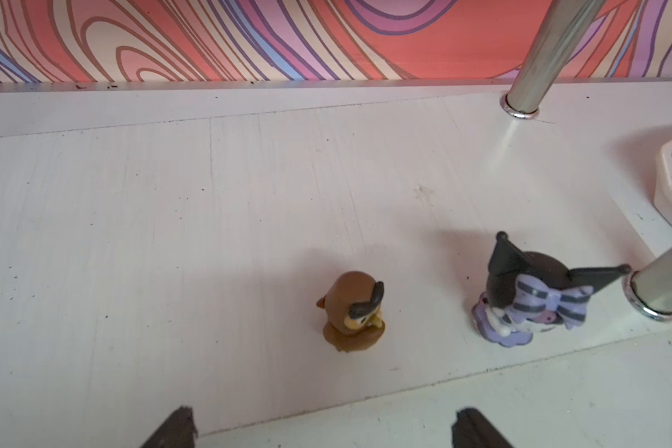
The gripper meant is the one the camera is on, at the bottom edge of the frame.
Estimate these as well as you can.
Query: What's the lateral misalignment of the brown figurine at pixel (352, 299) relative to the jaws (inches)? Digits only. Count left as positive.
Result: -0.5
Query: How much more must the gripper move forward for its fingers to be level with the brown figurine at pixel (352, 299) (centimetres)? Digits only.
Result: 6.7
